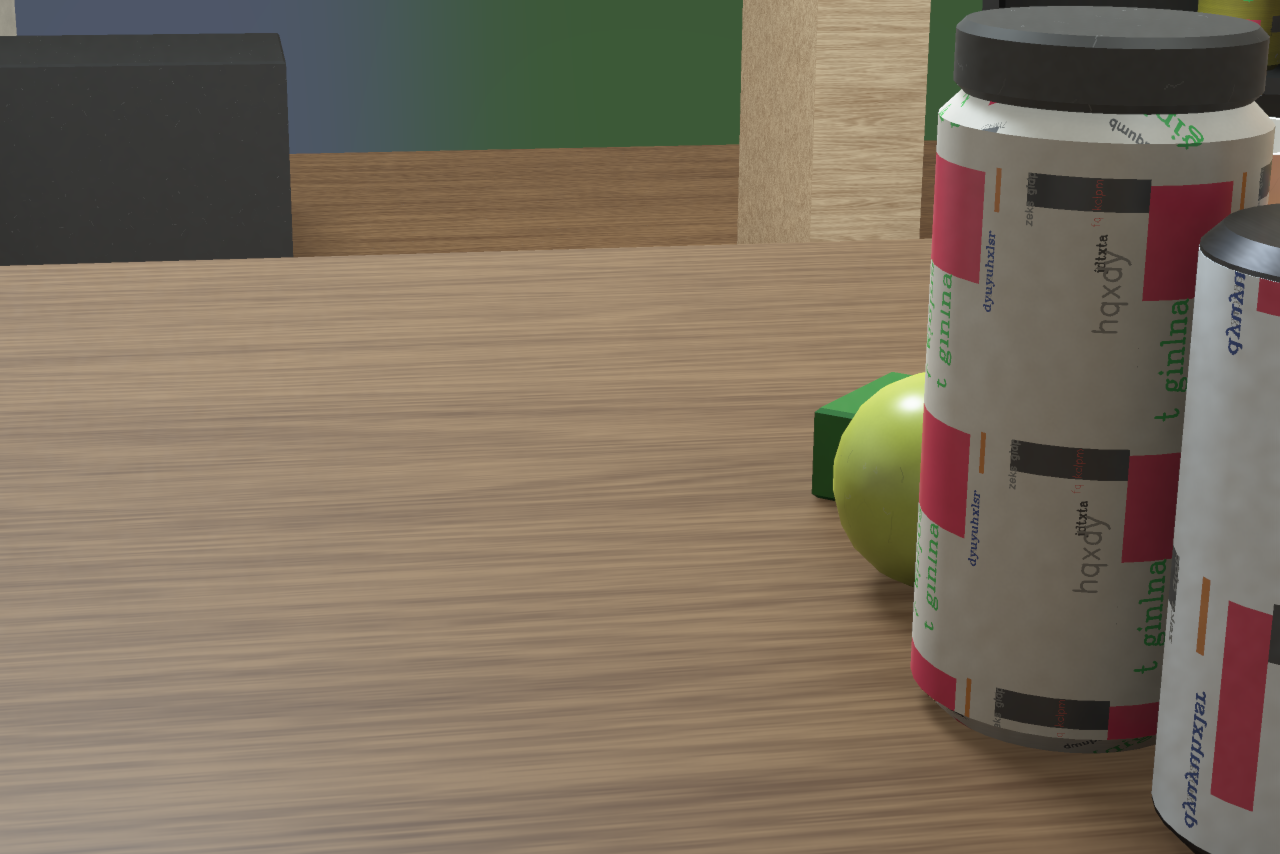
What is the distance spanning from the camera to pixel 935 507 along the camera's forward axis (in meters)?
0.466

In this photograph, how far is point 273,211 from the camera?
342.8 centimetres

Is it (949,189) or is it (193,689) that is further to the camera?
(193,689)

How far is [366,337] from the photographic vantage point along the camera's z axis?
799 millimetres

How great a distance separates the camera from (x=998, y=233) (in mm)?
435

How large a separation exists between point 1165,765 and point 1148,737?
0.037 metres

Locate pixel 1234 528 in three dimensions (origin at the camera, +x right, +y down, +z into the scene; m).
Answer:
(0.109, 0.019, 0.393)

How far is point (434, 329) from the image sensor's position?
811 millimetres

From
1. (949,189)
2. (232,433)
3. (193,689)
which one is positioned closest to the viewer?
(949,189)

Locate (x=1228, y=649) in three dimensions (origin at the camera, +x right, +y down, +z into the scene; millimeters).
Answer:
(109, 41, 399)

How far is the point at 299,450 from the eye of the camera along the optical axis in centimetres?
66.5

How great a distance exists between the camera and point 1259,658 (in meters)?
0.394

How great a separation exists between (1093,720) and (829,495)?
17.8cm

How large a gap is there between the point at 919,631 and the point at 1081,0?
1784 mm

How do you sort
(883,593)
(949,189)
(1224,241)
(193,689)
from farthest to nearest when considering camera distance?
(883,593)
(193,689)
(949,189)
(1224,241)

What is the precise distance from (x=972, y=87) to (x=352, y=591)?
0.212m

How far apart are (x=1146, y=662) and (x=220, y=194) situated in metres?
3.079

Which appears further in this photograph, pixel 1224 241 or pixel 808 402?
pixel 808 402

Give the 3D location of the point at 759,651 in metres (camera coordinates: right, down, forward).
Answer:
(0.029, 0.054, 0.516)

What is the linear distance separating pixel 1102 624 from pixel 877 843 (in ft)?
0.226

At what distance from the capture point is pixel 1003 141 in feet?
1.410

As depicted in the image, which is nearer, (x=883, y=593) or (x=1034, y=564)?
(x=1034, y=564)

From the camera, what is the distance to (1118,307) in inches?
16.88
